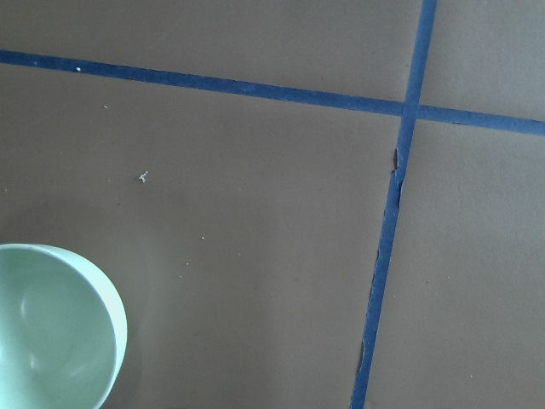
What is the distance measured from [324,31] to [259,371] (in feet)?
0.853

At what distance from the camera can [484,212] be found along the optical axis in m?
0.285

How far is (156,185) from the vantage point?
30.0 cm

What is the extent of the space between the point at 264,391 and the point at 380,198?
175 mm

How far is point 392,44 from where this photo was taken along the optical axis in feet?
0.914

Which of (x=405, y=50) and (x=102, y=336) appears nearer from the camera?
(x=405, y=50)

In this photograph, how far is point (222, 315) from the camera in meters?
0.306

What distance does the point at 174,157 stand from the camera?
0.975 ft

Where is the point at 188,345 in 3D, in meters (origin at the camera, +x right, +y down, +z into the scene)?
(-0.067, 0.112, 0.310)

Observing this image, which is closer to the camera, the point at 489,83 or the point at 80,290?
the point at 489,83

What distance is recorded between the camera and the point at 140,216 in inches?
11.95

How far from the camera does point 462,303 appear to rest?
292 millimetres

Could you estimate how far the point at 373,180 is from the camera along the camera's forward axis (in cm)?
28.8

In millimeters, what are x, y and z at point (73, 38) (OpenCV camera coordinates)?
(-150, -123, 294)

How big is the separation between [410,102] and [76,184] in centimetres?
25.8

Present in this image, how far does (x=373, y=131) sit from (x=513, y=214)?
0.117 metres

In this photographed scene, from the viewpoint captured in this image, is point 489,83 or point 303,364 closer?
point 489,83

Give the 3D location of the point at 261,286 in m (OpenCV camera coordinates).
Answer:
(-0.010, 0.064, 0.302)

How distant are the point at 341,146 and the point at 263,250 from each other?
0.097 m

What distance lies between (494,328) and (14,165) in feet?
1.270

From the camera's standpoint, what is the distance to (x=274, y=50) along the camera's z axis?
0.934ft
